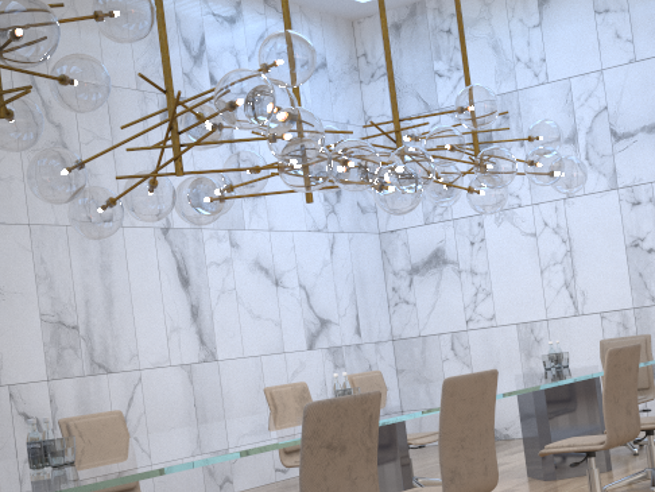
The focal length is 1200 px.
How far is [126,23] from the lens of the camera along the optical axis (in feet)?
18.4

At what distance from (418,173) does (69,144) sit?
4.42m

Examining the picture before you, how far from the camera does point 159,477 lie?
1055cm

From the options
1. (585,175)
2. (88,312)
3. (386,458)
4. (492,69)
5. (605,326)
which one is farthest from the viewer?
(492,69)

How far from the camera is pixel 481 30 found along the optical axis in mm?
13127

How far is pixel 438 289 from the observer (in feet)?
44.1

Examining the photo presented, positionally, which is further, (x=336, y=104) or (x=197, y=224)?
(x=336, y=104)

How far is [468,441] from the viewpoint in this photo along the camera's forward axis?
5.36 metres

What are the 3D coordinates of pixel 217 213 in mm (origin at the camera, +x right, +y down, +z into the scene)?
(-604, -177, 6803)

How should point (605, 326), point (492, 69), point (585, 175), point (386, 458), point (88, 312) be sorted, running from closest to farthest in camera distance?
point (386, 458), point (585, 175), point (88, 312), point (605, 326), point (492, 69)

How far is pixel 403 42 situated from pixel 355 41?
685mm

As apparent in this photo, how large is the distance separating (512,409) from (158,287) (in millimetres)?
4256

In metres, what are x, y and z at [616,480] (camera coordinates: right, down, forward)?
(2.08, 1.69, 8.38)

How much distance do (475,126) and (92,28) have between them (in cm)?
461

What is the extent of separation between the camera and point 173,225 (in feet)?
36.7

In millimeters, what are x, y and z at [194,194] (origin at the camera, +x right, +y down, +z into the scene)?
(-720, -278, 6726)

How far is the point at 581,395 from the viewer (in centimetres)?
897

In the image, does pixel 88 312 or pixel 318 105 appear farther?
pixel 318 105

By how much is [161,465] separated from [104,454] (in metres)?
1.27

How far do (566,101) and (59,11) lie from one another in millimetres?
5169

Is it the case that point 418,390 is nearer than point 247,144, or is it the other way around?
point 418,390

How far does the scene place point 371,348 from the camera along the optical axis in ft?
44.0

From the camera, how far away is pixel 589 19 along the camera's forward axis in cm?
1237
